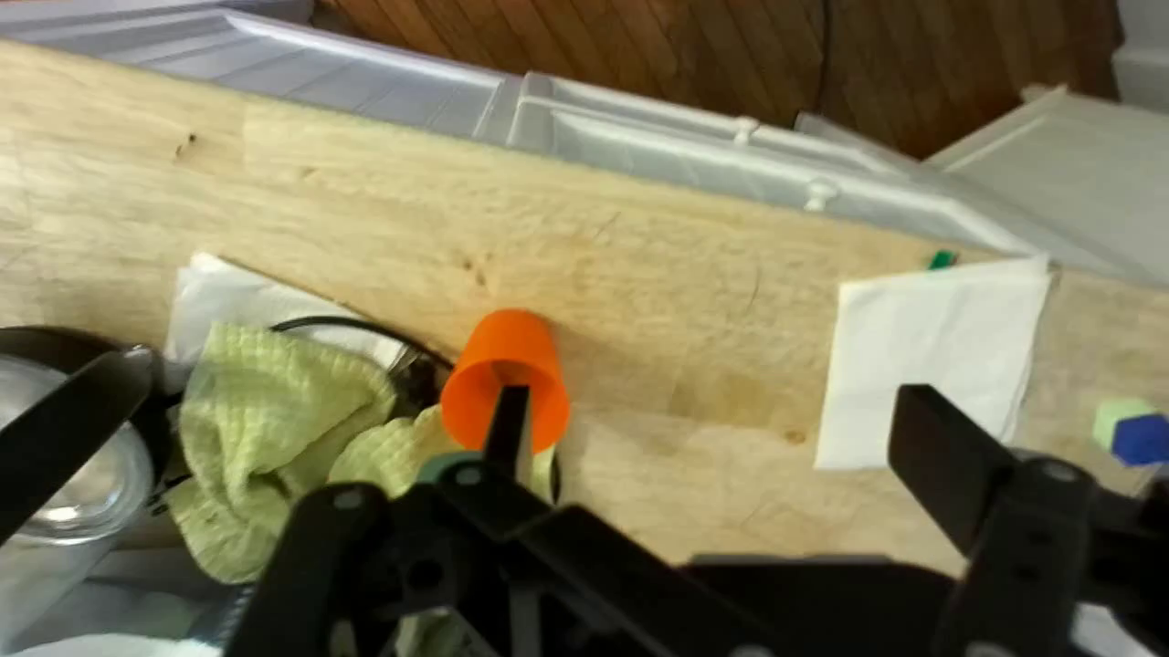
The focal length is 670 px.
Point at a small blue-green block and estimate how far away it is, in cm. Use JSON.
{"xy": [1132, 432], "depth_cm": 52.9}
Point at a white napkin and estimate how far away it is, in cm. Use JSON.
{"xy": [932, 356], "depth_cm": 50.5}
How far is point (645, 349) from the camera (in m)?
0.486
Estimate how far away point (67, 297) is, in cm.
44.2
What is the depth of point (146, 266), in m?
0.435
